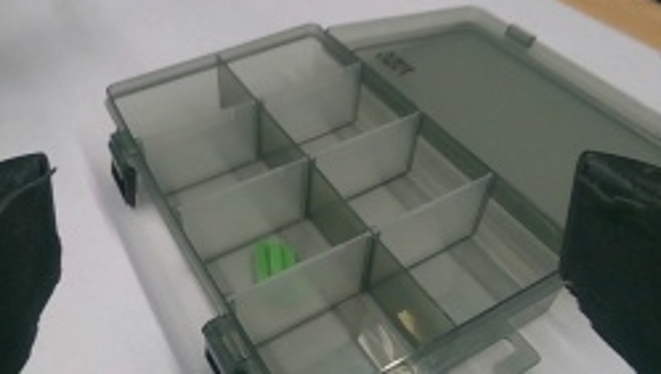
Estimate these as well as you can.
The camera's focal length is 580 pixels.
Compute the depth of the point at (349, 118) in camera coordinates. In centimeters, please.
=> 33.3 centimeters.
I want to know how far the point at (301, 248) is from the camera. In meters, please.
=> 0.275 meters.
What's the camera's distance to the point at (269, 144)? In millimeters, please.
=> 292 millimeters.
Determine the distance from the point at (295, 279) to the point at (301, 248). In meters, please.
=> 0.052 meters.
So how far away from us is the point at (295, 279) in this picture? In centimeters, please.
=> 22.3 centimeters.
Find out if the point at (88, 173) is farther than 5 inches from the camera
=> Yes.
